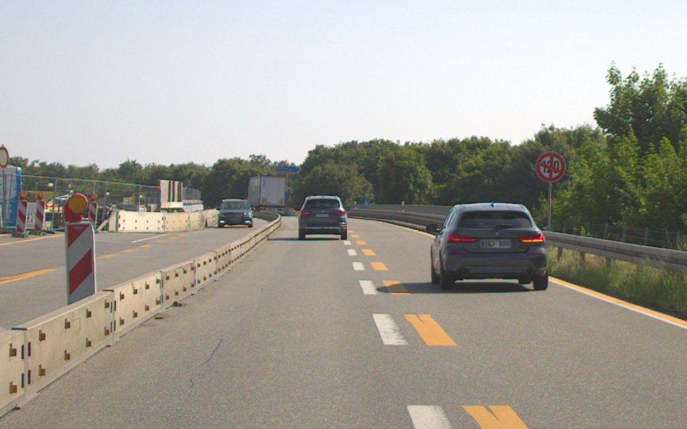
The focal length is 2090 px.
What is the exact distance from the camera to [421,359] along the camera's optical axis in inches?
762

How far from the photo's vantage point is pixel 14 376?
545 inches

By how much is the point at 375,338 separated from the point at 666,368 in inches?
167

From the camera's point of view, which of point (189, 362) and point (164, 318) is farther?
point (164, 318)

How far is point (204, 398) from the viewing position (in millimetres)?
15639

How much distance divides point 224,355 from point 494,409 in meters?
5.26

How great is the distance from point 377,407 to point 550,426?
1526mm

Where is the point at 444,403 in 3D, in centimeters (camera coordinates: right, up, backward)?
(74, -138, -1538)

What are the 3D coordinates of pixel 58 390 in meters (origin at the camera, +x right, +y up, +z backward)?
(-2.16, -1.33, -15.90)

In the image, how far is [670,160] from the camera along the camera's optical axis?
214 feet

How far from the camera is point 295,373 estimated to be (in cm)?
1768

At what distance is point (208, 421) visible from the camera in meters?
14.1

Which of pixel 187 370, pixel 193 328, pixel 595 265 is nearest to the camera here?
pixel 187 370

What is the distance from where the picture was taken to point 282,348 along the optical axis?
2050cm

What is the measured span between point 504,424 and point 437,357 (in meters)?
5.59

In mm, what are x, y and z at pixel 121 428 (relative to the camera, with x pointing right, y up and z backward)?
(-1441, -1380, -13573)

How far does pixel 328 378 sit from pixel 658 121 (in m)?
53.3

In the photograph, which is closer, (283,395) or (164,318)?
(283,395)

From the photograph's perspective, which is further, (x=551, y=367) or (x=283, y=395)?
(x=551, y=367)

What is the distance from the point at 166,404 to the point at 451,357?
509 cm

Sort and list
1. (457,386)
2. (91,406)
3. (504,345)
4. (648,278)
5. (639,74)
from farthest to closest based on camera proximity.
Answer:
1. (639,74)
2. (648,278)
3. (504,345)
4. (457,386)
5. (91,406)

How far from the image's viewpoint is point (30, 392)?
1430cm

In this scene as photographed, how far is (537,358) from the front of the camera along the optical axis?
1967 cm
